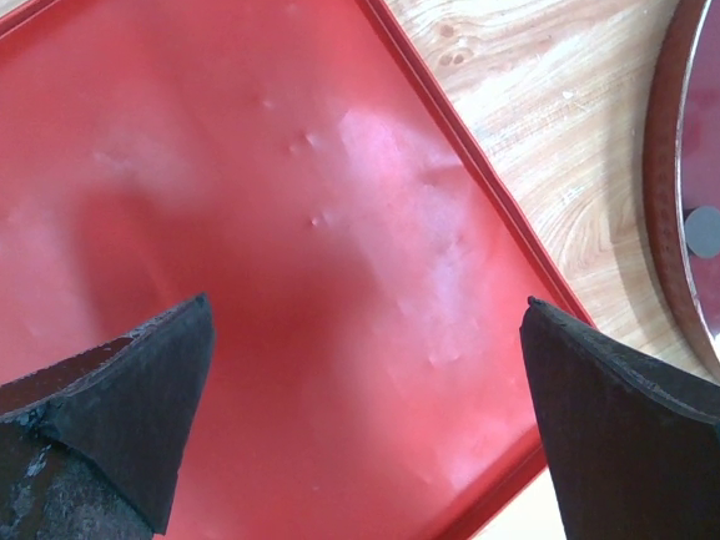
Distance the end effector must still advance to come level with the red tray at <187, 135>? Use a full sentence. The fingertips would come level with the red tray at <187, 135> after a forward move of 6.4 cm.
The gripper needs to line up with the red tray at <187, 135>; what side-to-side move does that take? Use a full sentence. Taken left-right from the claw, the red tray at <187, 135> is located 6.1 cm to the left.
